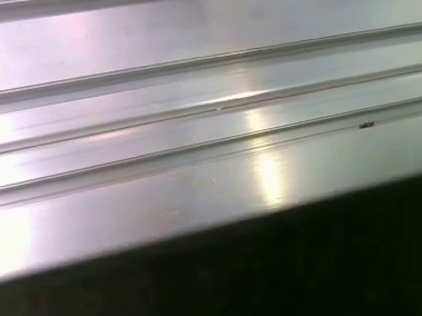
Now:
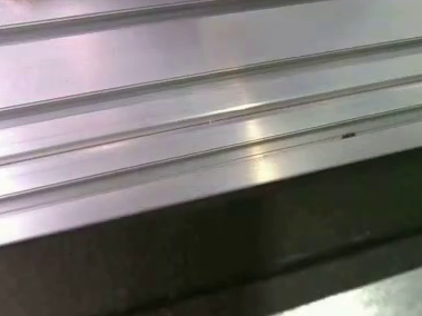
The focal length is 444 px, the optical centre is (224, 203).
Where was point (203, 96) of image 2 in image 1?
[211, 79]
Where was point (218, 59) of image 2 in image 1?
[226, 40]
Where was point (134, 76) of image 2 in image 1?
[138, 57]
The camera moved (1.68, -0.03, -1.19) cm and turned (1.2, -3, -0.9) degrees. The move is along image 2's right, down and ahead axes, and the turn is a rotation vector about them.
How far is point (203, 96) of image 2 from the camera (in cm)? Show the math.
Same point in image 1: (211, 79)
Lens distortion: small
Without the rotation = (211, 79) rotated by (-1.2, 3, 0.9) degrees = (236, 89)
Parallax in x = 236 - 203 = 33 px
Pixels from centre = 236 - 224 = 12 px
Depth = (focal length * move right - pixels from centre * move ahead) / parallax = (444 * 1.68 - 12 * (-1.19)) / 33 = (745.92 - (-14.28)) / 33 = 760.2 / 33 = 23.0 cm
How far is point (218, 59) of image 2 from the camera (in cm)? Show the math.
Same point in image 1: (226, 40)
Lens distortion: small
Without the rotation = (226, 40) rotated by (-1.2, 3, 0.9) degrees = (252, 50)
Parallax in x = 252 - 218 = 34 px
Pixels from centre = 252 - 224 = 28 px
Depth = (focal length * move right - pixels from centre * move ahead) / parallax = (444 * 1.68 - 28 * (-1.19)) / 34 = (745.92 - (-33.32)) / 34 = 779.24 / 34 = 22.9 cm
